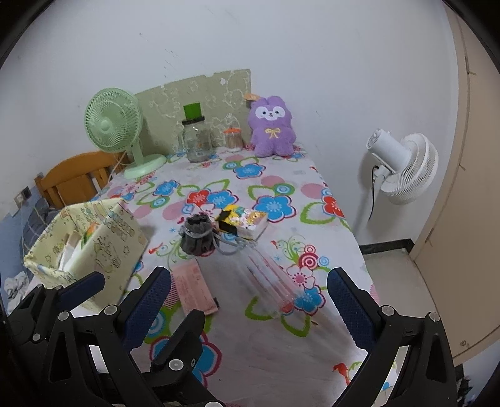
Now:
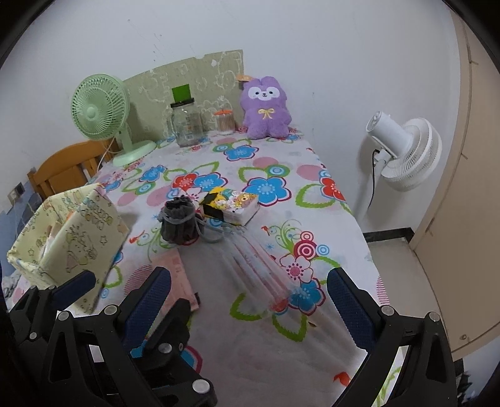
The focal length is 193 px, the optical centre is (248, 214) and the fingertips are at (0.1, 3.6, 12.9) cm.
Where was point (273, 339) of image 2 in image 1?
[282, 336]
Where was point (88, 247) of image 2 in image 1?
[113, 256]
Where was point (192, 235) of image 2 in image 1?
[209, 248]
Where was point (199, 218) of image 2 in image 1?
[215, 233]
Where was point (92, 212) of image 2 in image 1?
[117, 225]
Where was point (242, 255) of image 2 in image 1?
[255, 265]
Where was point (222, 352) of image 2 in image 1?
[238, 347]
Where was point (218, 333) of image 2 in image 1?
[235, 331]
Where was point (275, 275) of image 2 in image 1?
[283, 282]
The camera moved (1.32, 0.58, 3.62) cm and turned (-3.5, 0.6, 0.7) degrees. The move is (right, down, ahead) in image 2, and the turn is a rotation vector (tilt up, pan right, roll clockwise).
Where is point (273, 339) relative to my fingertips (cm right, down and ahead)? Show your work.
Match in image 1: (282, 336)
Lens distortion: significant, but it mostly cancels in the depth
Corrected for the turn = (282, 336) rotated by (3.5, -0.6, -0.7) degrees = (280, 320)
Shift in y = 320 - 339 = -19 px
Pixels from centre = 320 - 214 = 106 px
Depth = (focal length * move down - pixels from centre * move ahead) / shift = (193 * 0.58 - 106 * 3.62) / (-19) = (111.94 - 383.72) / (-19) = -271.78 / (-19) = 14.3 cm
Right of the camera: about 2.2 cm
Down from the camera: about 11.0 cm
From the fingertips = (right, down, depth) - fingertips = (2.2, 11.0, 14.3) - (0.1, 3.6, 12.9) = (2.1, 7.4, 1.4) cm
Is that point where the fingertips would close? no
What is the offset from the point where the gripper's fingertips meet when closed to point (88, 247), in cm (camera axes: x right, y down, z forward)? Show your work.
Match in image 1: (113, 256)
Lens distortion: too large to triangulate
Depth by eye: about 17.5 cm
Right of the camera: about -19.9 cm
Down from the camera: about 4.1 cm
From the fingertips = (right, down, depth) - fingertips = (-19.9, 4.1, 17.5) - (0.1, 3.6, 12.9) = (-20.0, 0.5, 4.6) cm
Is that point where the fingertips would close? no
